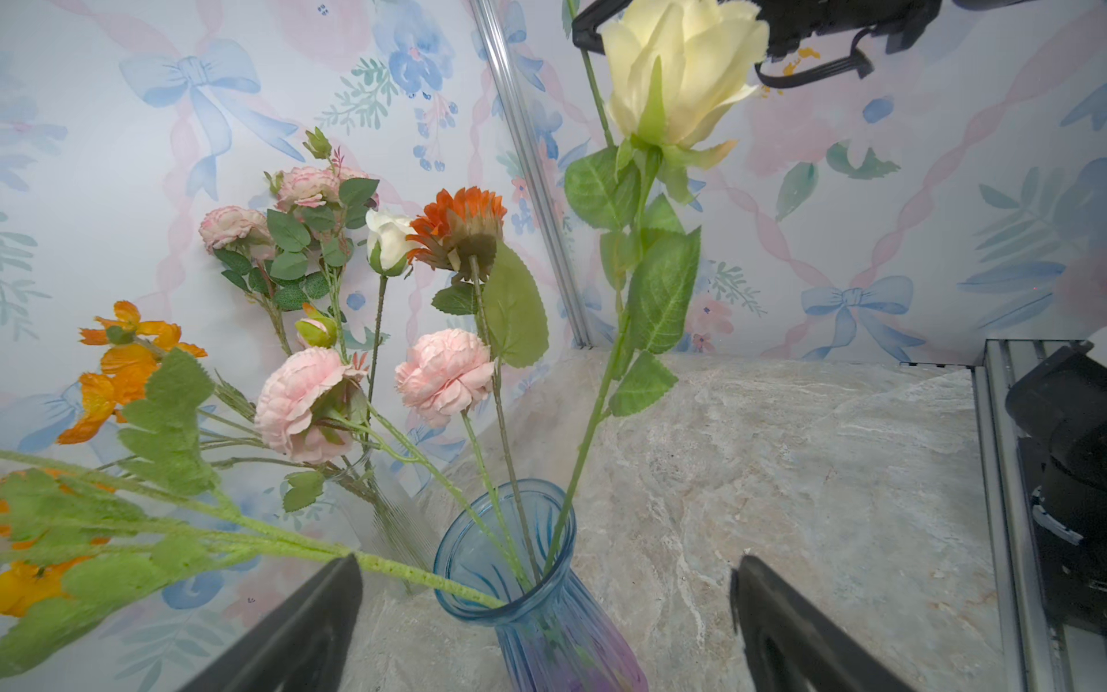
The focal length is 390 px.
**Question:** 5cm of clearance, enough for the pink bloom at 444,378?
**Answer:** No

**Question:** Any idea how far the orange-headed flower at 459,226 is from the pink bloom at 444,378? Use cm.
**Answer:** 11.7cm

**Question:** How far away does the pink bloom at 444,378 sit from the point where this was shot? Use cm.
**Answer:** 28.1cm

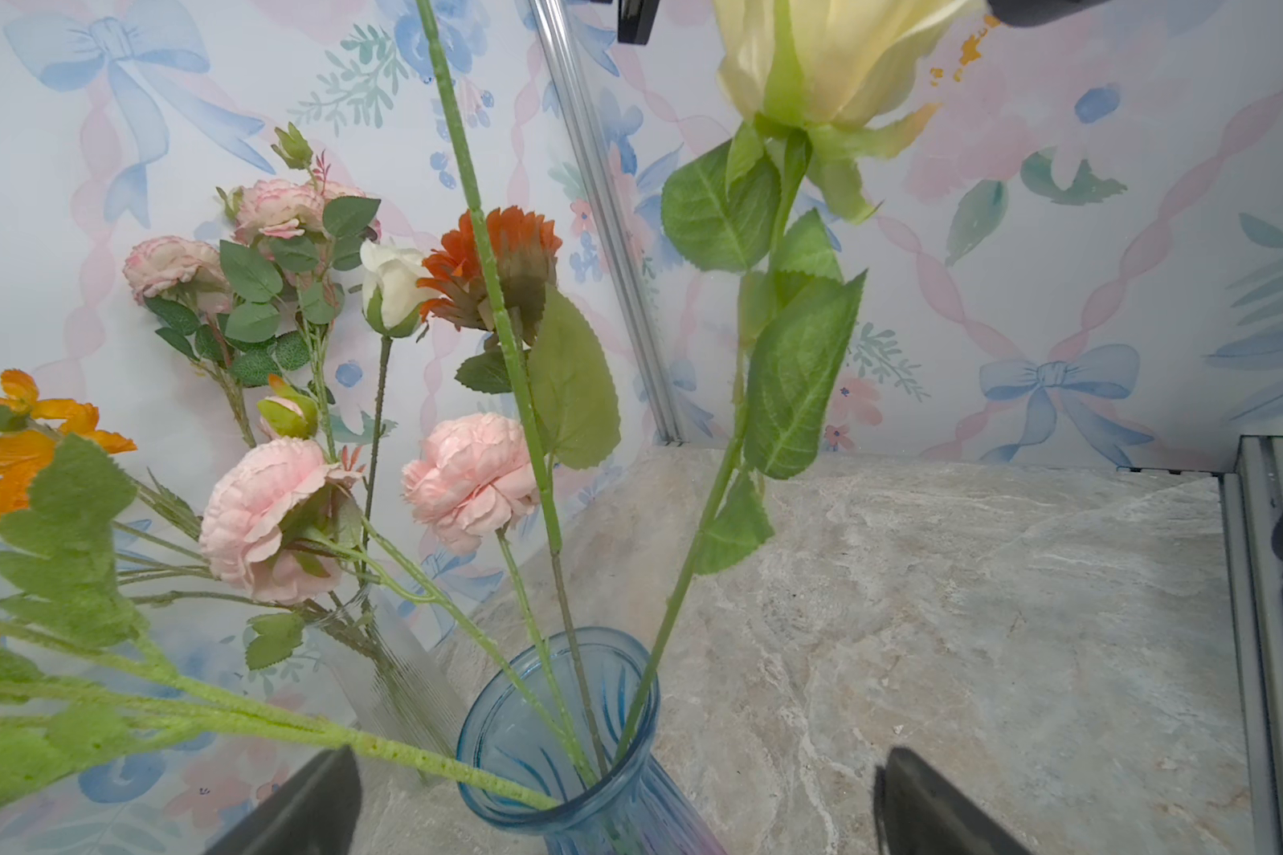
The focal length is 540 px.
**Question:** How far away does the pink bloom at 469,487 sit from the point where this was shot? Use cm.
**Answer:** 27.2cm

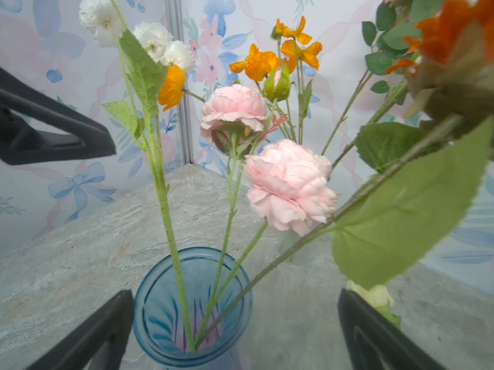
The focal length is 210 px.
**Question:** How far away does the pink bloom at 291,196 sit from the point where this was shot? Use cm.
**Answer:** 14.9cm

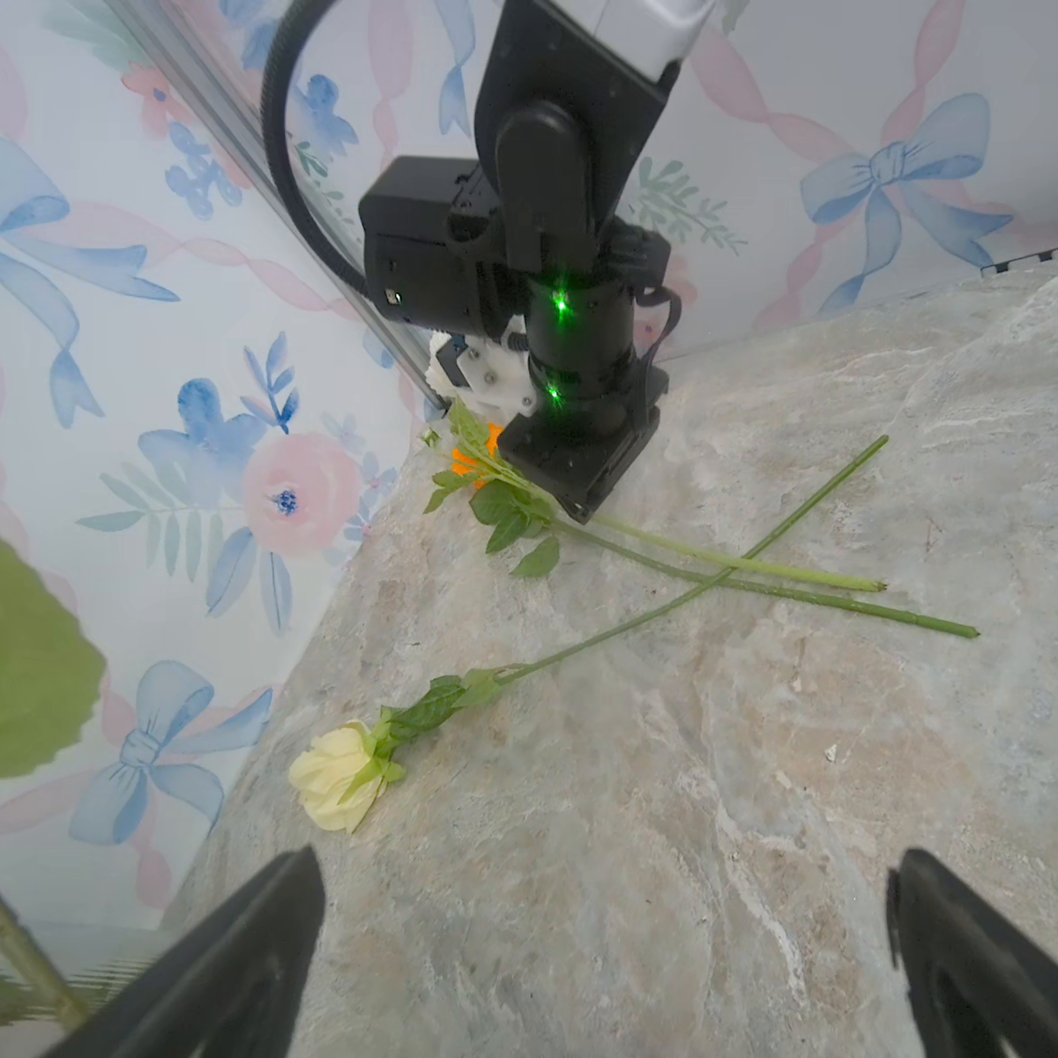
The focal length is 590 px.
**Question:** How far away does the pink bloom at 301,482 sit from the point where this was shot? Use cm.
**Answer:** 66.4cm

